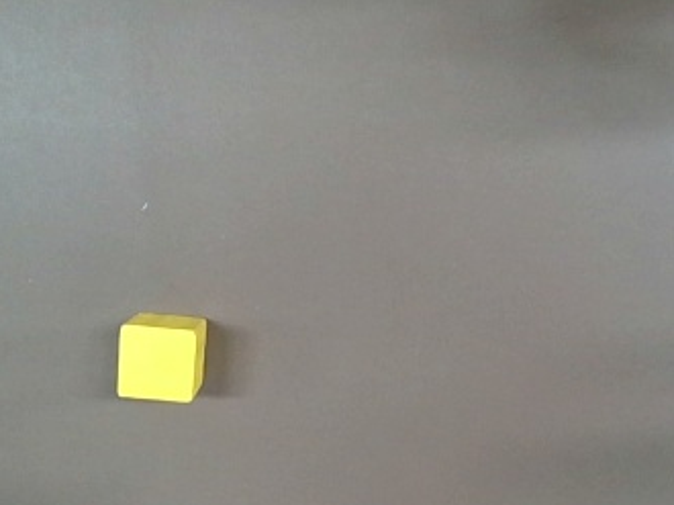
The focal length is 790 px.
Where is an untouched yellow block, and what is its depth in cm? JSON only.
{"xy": [160, 348], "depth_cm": 52.1}
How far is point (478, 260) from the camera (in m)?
0.56
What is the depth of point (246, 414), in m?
0.58
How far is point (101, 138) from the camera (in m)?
0.54
